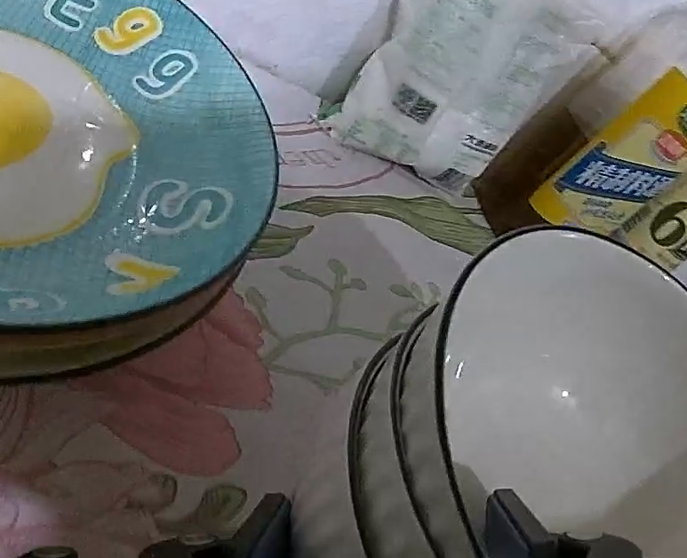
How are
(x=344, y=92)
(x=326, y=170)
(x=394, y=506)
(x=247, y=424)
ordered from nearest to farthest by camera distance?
(x=394, y=506)
(x=247, y=424)
(x=326, y=170)
(x=344, y=92)

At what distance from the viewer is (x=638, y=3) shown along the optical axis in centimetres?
36.3

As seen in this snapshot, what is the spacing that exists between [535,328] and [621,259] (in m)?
0.032

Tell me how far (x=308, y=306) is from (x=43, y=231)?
115mm

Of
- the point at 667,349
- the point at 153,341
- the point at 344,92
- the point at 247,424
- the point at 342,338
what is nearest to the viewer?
the point at 153,341

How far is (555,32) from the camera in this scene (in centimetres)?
35.3

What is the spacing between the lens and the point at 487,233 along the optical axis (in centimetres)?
41.5

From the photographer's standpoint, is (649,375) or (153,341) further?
(649,375)

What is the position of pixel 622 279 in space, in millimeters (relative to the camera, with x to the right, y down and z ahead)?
(79, -1, 177)

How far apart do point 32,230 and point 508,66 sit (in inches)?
10.88

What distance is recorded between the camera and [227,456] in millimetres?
194

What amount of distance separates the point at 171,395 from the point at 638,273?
0.142m

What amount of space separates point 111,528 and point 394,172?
10.69 inches

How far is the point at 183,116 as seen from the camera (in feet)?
0.784

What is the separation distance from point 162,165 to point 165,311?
0.271ft

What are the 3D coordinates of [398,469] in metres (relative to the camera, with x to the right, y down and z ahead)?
(0.009, 0.033, 0.112)

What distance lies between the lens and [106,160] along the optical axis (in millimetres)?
211

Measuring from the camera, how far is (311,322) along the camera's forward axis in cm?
25.8

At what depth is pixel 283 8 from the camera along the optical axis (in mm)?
355

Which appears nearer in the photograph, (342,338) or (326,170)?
(342,338)

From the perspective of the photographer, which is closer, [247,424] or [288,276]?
[247,424]

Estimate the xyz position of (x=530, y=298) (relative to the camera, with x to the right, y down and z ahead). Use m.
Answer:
(0.051, 0.005, 0.178)

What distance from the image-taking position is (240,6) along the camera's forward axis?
35.1 cm
